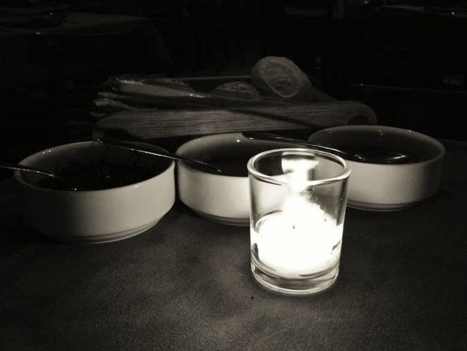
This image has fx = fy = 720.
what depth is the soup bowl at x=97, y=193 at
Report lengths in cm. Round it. 45 cm.
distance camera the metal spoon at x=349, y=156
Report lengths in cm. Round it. 52 cm.
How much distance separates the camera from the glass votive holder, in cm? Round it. 43 cm.
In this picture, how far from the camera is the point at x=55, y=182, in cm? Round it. 48 cm.
